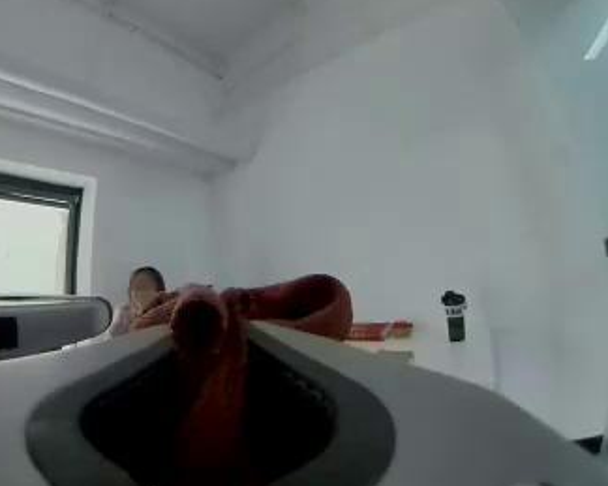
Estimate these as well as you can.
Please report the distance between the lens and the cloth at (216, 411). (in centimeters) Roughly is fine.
9 cm
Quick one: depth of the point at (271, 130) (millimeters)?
2006 mm
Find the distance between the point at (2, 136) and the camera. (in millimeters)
905 mm
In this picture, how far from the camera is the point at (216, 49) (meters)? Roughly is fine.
2.15 m
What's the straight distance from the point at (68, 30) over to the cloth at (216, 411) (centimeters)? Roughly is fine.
228 cm
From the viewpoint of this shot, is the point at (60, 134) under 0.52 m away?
No
